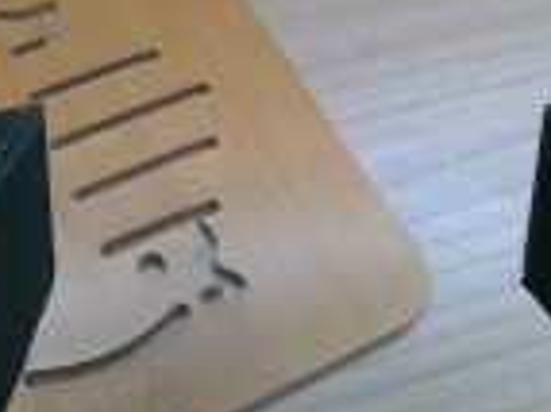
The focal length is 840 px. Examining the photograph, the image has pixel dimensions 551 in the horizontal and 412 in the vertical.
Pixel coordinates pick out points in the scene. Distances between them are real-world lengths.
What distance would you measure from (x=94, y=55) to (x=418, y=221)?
0.089 metres

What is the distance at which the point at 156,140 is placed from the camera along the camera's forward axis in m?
0.198

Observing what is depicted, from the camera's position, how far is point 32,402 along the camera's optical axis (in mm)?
167

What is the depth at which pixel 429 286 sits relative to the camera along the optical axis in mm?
190

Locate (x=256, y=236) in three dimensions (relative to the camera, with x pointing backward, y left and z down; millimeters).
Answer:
(-190, 5, 7)

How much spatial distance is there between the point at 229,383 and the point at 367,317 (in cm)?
3.3

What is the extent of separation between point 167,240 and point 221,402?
1.47 inches

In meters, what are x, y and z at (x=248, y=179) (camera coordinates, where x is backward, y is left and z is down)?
(-0.196, 0.007, -0.007)

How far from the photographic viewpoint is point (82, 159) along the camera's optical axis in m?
0.193

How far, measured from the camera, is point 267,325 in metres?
0.180

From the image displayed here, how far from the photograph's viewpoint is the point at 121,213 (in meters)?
0.188

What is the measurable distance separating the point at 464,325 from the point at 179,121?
80 millimetres

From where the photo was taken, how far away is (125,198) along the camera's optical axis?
190 mm

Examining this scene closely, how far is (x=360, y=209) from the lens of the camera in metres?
0.196

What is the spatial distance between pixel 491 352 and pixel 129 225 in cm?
8.3

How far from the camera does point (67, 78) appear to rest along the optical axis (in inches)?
7.99

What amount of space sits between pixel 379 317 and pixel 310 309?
0.015 metres

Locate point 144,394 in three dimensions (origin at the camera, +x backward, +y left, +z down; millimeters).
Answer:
(-170, 27, 37)
